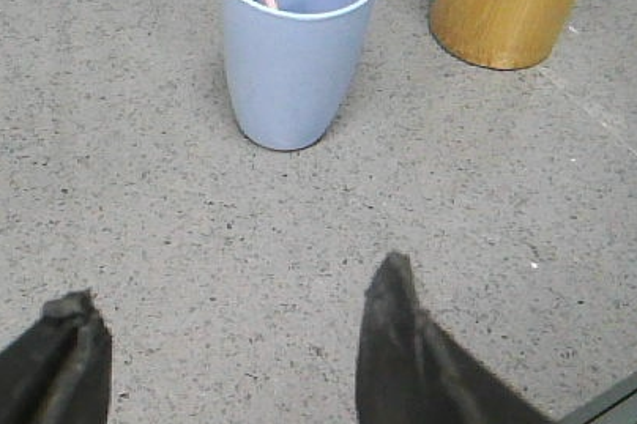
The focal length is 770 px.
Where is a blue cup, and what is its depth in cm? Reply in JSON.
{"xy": [292, 55], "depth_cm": 36.8}
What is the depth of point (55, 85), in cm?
46.3
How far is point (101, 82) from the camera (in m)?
0.467
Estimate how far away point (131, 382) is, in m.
0.343
